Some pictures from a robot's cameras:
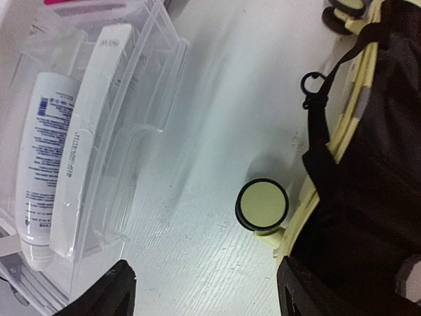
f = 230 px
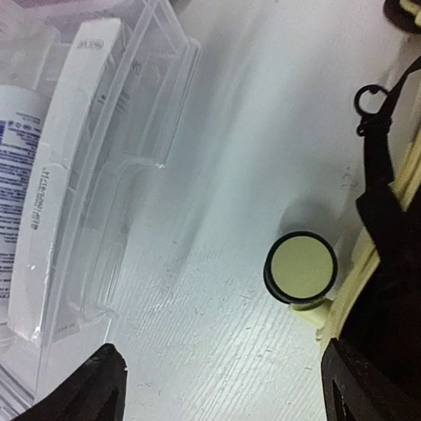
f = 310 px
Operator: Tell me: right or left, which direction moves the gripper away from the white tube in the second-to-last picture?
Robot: right
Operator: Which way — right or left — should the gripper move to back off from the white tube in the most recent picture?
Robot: right
